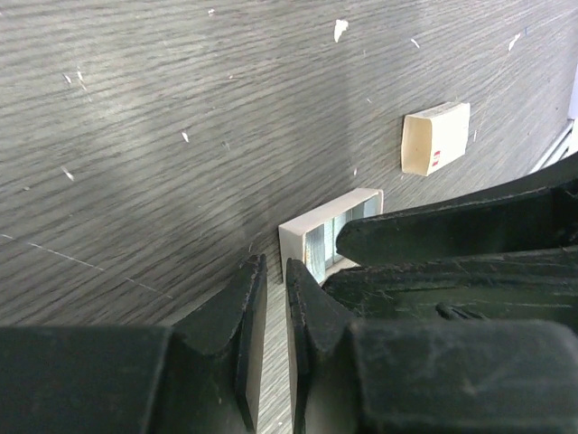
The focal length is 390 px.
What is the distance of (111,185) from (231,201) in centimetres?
4.2

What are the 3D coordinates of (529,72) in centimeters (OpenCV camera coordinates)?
(22.7, -13.6, 37.1)

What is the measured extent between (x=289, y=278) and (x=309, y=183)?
56 mm

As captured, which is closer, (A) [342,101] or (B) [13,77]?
(B) [13,77]

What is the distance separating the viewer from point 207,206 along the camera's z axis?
0.128 m

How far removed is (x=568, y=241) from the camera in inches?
5.35

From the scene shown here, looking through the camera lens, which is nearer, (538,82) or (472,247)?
(472,247)

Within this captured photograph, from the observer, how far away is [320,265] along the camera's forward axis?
16.1cm

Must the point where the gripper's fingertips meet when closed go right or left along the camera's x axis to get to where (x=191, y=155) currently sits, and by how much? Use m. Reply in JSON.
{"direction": "left", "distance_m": 0.025}

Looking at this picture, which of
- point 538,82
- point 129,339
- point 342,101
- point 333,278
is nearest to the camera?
point 129,339

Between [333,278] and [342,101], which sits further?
[342,101]

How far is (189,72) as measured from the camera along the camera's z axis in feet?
0.371

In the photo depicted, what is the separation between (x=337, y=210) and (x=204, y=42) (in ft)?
0.276

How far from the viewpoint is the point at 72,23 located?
0.290ft

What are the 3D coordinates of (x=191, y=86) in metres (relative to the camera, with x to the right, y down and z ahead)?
(-0.029, -0.039, 0.115)

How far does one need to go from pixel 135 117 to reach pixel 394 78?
0.138 metres

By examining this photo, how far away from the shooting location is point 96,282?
0.347 ft

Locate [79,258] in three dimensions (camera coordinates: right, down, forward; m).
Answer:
(-0.055, 0.011, 0.101)

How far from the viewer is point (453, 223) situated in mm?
140

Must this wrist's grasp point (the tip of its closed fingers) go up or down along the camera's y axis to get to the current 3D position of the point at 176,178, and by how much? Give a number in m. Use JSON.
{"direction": "up", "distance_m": 0.030}

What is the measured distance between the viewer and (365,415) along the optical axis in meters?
0.031

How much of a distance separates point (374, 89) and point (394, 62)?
0.068 feet

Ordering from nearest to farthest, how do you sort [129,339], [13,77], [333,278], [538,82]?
[129,339]
[13,77]
[333,278]
[538,82]

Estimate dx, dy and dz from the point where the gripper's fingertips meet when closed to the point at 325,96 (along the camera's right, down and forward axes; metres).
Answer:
(0.021, -0.068, 0.011)

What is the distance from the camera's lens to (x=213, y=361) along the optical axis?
0.044m

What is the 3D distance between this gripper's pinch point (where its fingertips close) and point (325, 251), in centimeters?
2.5

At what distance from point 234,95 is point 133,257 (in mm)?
60
